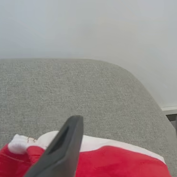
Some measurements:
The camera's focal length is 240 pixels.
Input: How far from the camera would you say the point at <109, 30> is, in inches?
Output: 19.4
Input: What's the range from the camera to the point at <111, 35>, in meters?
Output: 0.502
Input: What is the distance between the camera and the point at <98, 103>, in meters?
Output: 0.306
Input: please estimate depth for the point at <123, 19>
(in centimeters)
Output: 48.6
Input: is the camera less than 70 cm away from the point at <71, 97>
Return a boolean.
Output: true
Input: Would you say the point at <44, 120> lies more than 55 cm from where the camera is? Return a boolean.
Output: false
